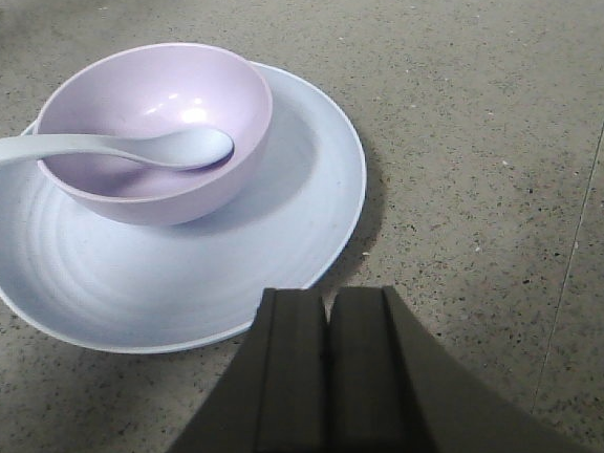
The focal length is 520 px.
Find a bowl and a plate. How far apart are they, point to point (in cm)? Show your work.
Bowl: at (154, 89), depth ≈ 34.9 cm
Plate: at (101, 283), depth ≈ 28.8 cm
Offset in the image plane ≈ 11.9 cm
Depth offset = 34.9 - 28.8 = 6.1 cm
Straight-line distance = √(offset in the image plane² + depth offset²) = √(11.9² + 6.1²) = 13.4 cm
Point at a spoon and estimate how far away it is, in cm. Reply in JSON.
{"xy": [194, 147], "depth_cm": 34.2}
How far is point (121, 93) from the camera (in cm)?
34.2
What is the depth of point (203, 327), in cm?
26.1
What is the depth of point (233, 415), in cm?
7.1
